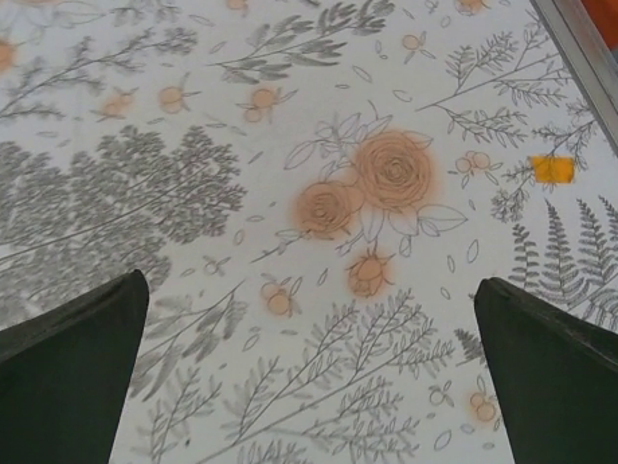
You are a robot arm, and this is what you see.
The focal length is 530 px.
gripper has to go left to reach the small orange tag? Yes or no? no
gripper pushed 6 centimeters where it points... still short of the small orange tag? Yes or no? yes
